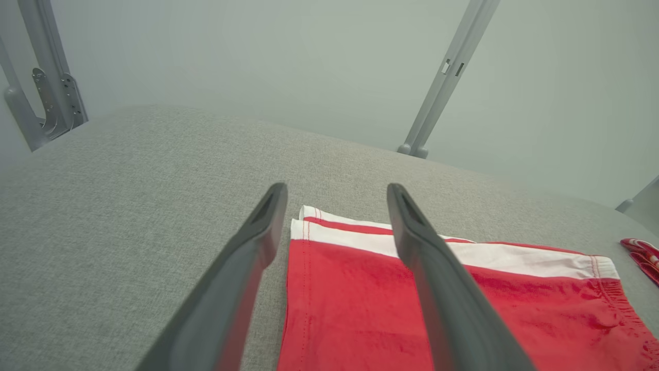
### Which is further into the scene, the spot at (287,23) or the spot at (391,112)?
The spot at (391,112)

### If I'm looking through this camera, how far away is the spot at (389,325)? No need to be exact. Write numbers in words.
Eighteen centimetres

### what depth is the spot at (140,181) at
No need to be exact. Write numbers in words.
Twenty-four centimetres

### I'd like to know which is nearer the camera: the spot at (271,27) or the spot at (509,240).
The spot at (509,240)

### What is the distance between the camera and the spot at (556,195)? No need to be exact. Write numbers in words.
Forty-six centimetres

